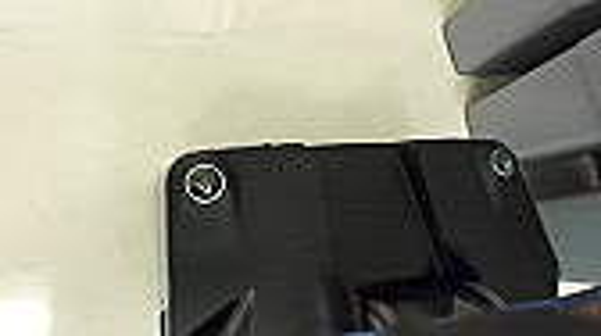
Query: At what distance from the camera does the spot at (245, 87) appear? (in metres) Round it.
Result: around 0.82 metres
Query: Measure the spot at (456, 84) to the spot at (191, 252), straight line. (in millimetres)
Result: around 957 millimetres
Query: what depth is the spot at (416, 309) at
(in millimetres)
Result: around 401 millimetres
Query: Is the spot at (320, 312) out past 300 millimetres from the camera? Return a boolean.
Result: true
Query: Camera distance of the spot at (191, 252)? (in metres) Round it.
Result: around 0.43 metres
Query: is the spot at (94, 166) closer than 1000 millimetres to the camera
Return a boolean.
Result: true
